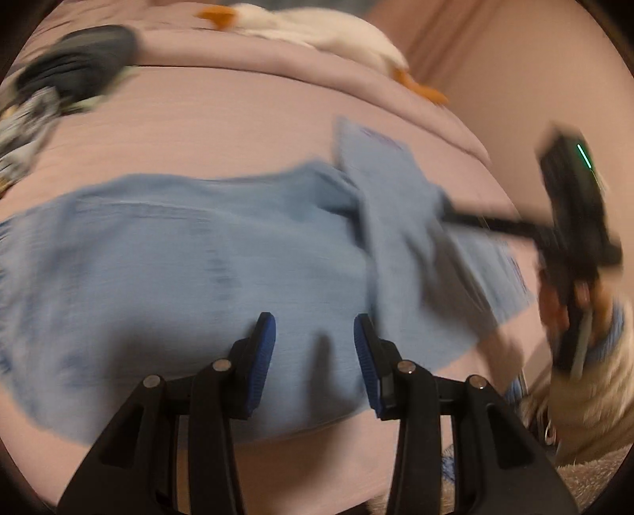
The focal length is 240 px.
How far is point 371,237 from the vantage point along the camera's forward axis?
228mm

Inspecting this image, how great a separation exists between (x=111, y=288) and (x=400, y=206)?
0.31 metres

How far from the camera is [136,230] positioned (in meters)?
0.14

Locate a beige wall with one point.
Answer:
(495,59)

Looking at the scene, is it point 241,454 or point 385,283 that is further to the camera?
point 385,283

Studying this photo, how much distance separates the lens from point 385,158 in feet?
1.19

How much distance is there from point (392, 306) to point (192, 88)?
0.41m

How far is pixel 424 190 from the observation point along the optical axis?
0.36 meters

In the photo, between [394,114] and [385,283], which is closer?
[385,283]

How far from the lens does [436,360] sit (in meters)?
0.18

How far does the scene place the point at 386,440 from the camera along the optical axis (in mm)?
127

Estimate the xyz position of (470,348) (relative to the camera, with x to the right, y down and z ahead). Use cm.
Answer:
(15.5, 9.3, 20.5)

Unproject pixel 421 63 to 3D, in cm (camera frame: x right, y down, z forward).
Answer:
(61.8, -119.6, 103.0)

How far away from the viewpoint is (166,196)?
0.16 metres

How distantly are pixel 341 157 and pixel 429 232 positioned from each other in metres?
0.15

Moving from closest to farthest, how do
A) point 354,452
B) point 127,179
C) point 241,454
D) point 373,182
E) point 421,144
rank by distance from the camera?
point 241,454 < point 354,452 < point 127,179 < point 373,182 < point 421,144

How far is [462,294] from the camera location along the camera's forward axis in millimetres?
255

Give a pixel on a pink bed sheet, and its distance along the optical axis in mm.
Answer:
[222, 131], 235 mm

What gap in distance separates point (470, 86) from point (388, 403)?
1.79 m
